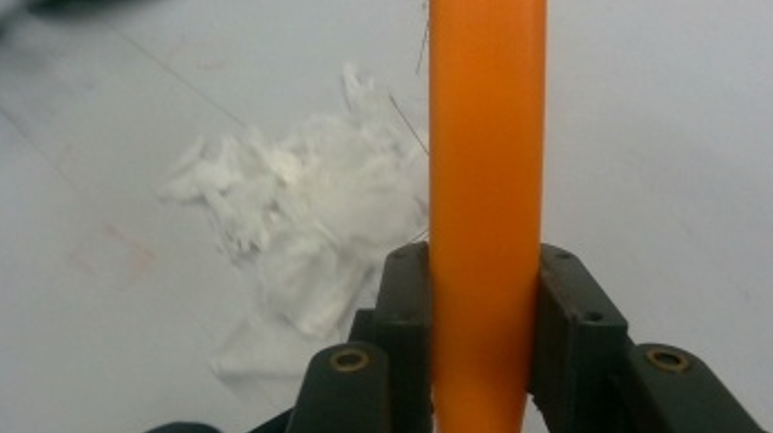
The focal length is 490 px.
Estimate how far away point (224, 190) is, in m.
0.260
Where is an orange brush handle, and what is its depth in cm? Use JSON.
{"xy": [485, 21], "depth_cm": 8.4}
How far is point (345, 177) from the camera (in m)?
0.255
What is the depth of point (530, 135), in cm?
8.8
